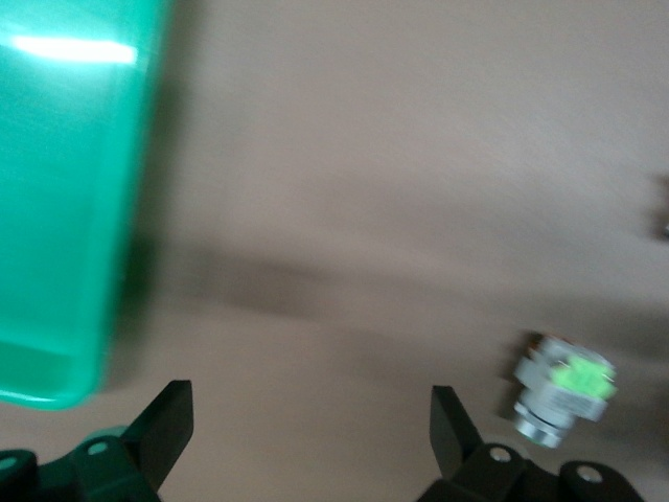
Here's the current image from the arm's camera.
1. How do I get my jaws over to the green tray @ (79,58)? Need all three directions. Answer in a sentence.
Seen from the gripper's frame, the fingertips reach the green tray @ (79,58) by moving 11.5 cm to the left, 15.5 cm up and 4.4 cm forward.
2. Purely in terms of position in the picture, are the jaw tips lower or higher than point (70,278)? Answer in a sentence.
The jaw tips are lower in the picture.
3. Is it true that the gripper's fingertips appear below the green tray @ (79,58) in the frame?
Yes.
